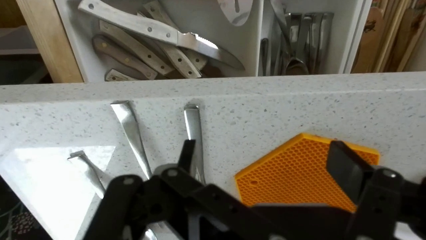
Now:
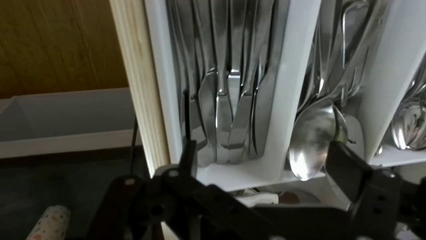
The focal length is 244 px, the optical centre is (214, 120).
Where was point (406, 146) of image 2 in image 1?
out of view
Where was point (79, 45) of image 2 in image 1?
out of view
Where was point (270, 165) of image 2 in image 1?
out of view
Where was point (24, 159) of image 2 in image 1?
[11, 54]
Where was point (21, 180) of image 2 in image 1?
[6, 71]
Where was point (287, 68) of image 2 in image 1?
out of view
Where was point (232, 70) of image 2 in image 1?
out of view
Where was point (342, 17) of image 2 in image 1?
out of view
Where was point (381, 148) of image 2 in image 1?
out of view
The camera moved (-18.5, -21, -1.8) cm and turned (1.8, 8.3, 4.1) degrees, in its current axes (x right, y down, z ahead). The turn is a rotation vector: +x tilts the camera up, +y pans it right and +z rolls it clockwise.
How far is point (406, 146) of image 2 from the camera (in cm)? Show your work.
In image 1: out of view, so can't triangulate
Depth by eye ≈ 30.4 cm
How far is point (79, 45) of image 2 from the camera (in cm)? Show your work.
In image 1: out of view, so can't triangulate
Depth by eye ≈ 84.7 cm
